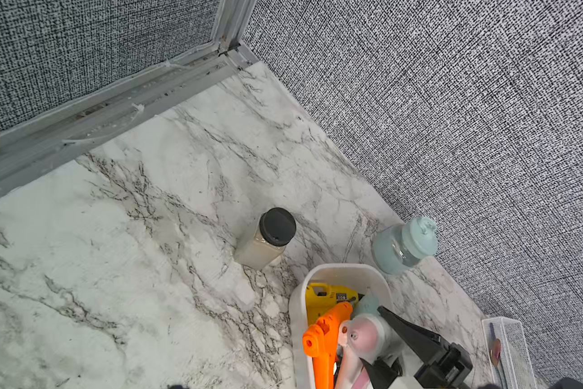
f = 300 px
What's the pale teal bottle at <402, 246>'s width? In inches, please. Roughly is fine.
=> Probably around 3 inches.
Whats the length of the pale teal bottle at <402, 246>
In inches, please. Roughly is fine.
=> around 5 inches
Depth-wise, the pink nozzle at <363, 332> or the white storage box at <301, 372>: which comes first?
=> Closer: the pink nozzle
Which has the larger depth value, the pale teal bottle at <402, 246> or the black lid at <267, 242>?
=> It's the pale teal bottle.
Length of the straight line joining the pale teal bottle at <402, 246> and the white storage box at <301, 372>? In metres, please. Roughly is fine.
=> About 0.25 metres, straight-line.
